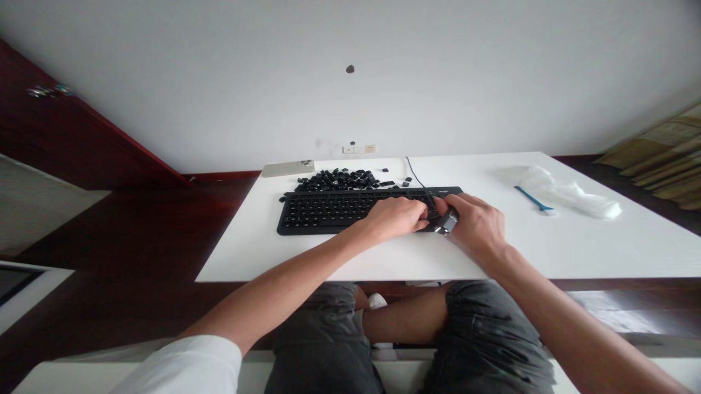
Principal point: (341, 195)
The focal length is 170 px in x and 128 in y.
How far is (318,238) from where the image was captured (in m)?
0.33

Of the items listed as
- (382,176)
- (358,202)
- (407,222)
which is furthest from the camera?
(382,176)

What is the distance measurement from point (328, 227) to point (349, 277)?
12.5cm

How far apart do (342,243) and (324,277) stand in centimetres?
7.1

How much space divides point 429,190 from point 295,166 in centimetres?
40.2

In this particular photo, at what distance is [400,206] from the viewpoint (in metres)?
0.28

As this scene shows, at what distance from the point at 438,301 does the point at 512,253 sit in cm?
30.0

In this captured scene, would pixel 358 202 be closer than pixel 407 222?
No

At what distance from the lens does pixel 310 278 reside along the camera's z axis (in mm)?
238

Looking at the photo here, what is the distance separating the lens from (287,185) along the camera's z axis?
1.560ft

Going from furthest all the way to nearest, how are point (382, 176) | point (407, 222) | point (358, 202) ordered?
1. point (382, 176)
2. point (358, 202)
3. point (407, 222)

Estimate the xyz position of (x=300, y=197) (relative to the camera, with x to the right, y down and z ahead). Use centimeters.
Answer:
(-10.2, 0.5, 41.9)

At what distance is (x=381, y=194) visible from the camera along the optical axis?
0.41 metres

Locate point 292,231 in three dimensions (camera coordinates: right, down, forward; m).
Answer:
(-0.102, 0.097, 0.352)

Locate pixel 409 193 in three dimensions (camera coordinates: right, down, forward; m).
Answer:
(0.164, -0.008, 0.407)

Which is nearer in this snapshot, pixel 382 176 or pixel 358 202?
pixel 358 202

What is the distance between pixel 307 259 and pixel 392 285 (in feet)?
2.95

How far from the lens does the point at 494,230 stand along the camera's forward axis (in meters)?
0.27

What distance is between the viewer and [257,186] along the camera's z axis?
0.49 m

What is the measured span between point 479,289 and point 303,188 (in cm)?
54.4

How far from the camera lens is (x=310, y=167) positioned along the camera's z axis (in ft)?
1.76

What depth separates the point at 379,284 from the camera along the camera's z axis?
973mm
